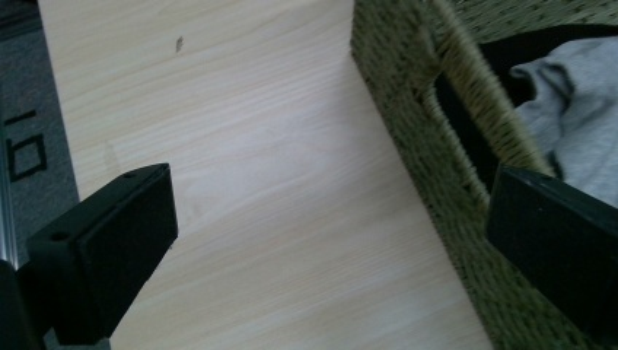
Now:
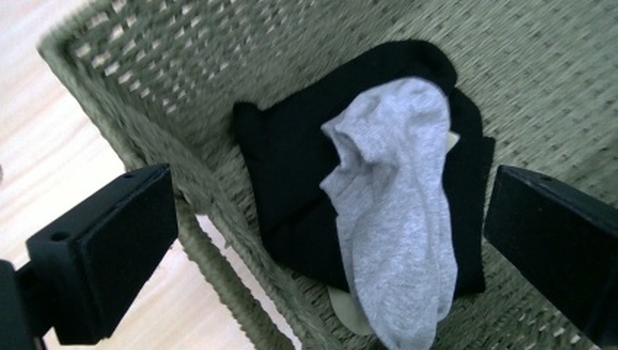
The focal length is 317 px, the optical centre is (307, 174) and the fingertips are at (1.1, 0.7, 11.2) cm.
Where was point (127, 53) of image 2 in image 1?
out of view
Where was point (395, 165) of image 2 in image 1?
[611, 98]
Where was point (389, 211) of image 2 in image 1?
[605, 131]
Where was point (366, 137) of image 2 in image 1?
[583, 69]
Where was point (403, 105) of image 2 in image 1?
out of view
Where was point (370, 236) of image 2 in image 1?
[582, 150]
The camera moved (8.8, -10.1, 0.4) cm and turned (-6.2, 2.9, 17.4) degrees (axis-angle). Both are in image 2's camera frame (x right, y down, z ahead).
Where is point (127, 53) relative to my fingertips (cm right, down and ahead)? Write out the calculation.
In image 1: out of view, so can't triangulate
Estimated depth: about 15.8 cm
Right of the camera = (x - centre x) * depth / focal length = (127 - 307) * 15.8 / 317 = -9.0 cm
Down from the camera = (y - centre y) * depth / focal length = (53 - 174) * 15.8 / 317 = -6.0 cm
From the fingertips = (right, down, depth) - fingertips = (-9.0, -6.0, 15.8) - (1.1, 0.7, 11.2) = (-10.1, -6.7, 4.6) cm
Between the fingers? no
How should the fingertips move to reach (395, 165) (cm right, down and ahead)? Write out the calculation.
In image 1: (611, 98)
Lens distortion: small
With the camera's turn undone = (611, 98) rotated by (6.2, -2.9, -17.4) degrees = (554, -21)
Disparity in y = -21 - 165 = -186 px
Pixels from centre = -21 - 174 = -195 px
Depth = (focal length * move down - pixels from centre * move ahead) / disparity = (317 * (-10.1) - (-195) * 0.4) / (-186) = (-3201.7 - (-78)) / (-186) = -3123.7 / (-186) = 16.8 cm
Right of the camera = (x - centre x) * depth / focal length = (395 - 307) * 16.8 / 317 = 4.7 cm
Down from the camera = (y - centre y) * depth / focal length = (165 - 174) * 16.8 / 317 = -0.5 cm
From the fingertips = (right, down, depth) - fingertips = (4.7, -0.5, 16.8) - (1.1, 0.7, 11.2) = (3.6, -1.2, 5.6) cm
Between the fingers? no
